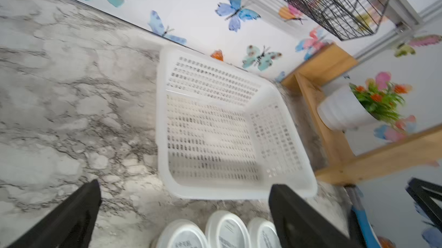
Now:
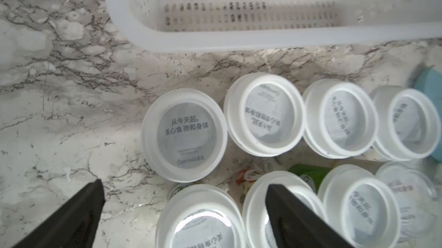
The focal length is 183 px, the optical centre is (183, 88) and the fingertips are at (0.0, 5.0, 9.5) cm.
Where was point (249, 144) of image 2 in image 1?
out of view
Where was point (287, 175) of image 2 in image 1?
out of view
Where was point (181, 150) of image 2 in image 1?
out of view
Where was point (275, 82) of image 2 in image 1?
[233, 219]
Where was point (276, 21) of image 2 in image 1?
[226, 171]
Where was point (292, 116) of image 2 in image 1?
[243, 245]
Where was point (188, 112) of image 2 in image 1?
[185, 238]
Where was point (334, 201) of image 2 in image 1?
out of view
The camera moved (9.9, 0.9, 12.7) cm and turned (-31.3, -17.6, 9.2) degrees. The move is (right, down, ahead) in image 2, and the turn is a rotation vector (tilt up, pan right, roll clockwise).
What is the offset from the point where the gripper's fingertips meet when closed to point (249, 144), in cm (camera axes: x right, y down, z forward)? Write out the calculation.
Match in image 1: out of view, so can't triangulate
Depth: about 15.2 cm
Right of the camera: about 5.4 cm
Down from the camera: about 4.3 cm
From the fingertips = (right, down, depth) - fingertips = (5.4, 4.3, 15.2) - (0.0, 5.0, 9.5) = (5.4, -0.7, 5.7) cm
Between the fingers? no
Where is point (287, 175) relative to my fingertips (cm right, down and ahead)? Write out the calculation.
Match in image 1: out of view, so can't triangulate
Depth: about 16.2 cm
Right of the camera: about 9.2 cm
Down from the camera: about 7.2 cm
From the fingertips = (right, down, depth) - fingertips = (9.2, 7.2, 16.2) - (0.0, 5.0, 9.5) = (9.2, 2.2, 6.7) cm
Between the fingers? no
